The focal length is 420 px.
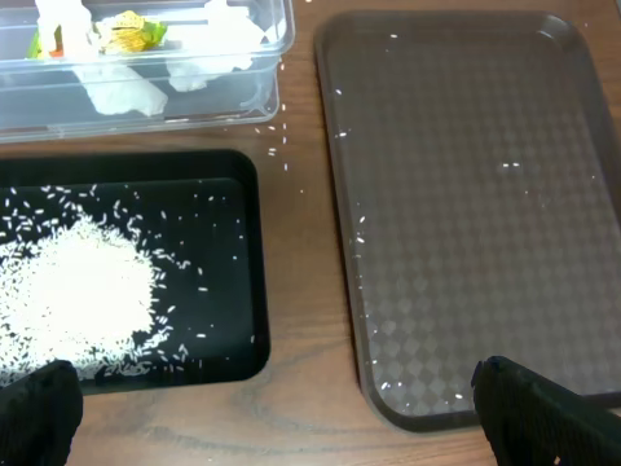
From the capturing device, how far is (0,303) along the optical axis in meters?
0.319

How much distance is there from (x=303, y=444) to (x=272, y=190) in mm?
218

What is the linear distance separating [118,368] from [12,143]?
0.225 m

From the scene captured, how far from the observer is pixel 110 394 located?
0.320m

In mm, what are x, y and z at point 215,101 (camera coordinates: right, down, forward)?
(-87, -119, 376)

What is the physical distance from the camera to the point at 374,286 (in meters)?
0.380

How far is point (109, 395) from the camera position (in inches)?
12.62

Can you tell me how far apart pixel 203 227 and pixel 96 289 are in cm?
10.3

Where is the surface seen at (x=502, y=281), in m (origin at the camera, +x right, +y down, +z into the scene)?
(0.176, 0.045, 0.402)

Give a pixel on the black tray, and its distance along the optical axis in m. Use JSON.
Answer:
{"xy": [234, 181], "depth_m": 0.382}

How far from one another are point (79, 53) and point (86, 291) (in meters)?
0.209

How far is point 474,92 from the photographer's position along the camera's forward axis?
0.454 m

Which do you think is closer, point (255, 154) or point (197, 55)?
point (197, 55)

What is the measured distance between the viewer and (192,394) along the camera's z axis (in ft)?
1.090

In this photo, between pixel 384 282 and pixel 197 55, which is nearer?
pixel 197 55

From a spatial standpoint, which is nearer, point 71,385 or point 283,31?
point 71,385

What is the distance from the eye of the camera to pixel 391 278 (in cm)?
38.4

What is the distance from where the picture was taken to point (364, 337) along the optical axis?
36.3cm
